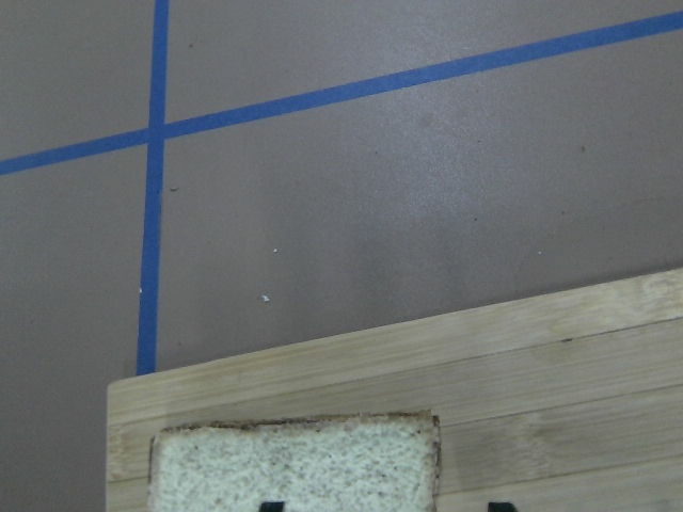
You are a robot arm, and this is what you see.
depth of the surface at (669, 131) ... 22 cm
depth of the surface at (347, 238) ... 24 cm
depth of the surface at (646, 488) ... 17 cm
